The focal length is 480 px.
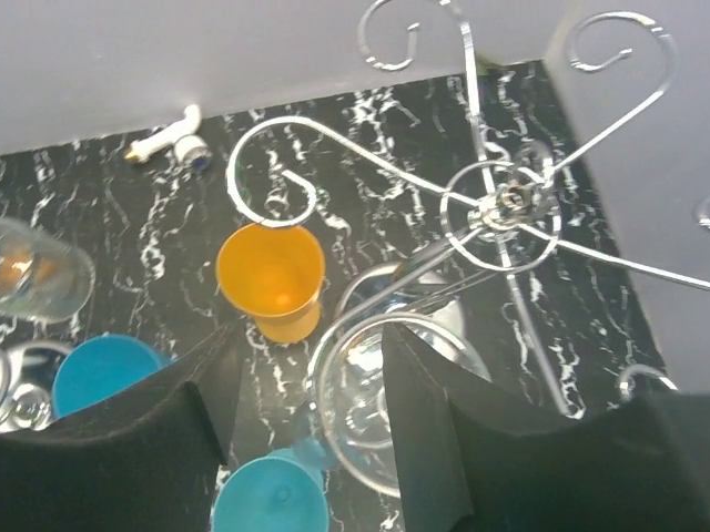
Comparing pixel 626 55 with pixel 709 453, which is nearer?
pixel 709 453

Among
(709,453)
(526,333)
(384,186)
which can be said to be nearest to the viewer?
(709,453)

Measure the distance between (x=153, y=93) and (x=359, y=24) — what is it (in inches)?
9.92

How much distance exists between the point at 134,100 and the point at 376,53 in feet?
0.971

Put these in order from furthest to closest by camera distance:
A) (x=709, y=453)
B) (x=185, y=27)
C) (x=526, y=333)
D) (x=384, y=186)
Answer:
(x=384, y=186), (x=526, y=333), (x=185, y=27), (x=709, y=453)

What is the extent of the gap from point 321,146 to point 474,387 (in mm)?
541

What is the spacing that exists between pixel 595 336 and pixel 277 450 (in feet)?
1.209

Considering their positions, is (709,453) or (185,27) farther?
(185,27)

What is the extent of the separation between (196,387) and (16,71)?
540mm

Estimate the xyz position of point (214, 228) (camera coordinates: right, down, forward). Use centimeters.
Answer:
(-16.7, -4.4, 56.1)

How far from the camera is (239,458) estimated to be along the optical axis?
48.8 cm

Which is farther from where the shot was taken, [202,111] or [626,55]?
[202,111]

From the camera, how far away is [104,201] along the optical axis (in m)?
0.563

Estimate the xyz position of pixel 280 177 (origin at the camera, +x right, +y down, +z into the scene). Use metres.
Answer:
(-0.093, -0.108, 0.586)

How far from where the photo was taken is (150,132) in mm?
596

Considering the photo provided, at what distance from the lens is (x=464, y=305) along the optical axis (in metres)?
0.551

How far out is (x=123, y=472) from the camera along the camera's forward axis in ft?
0.222

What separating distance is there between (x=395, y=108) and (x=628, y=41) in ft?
0.838

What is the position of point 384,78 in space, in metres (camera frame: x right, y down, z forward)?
(0.036, -0.243, 0.627)

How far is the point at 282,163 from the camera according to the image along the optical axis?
0.592 meters

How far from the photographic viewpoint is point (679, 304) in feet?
1.658

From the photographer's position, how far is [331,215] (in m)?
0.575

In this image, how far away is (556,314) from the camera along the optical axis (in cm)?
55.6
